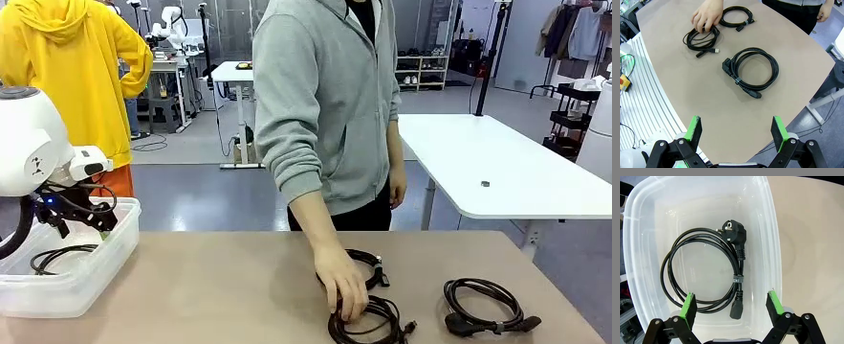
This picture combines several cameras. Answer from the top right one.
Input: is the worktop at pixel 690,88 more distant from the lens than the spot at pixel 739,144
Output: yes
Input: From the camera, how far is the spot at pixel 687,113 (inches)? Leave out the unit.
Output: 14.9
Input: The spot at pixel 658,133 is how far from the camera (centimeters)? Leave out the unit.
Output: 48.8
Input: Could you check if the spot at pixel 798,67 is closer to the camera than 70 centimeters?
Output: yes
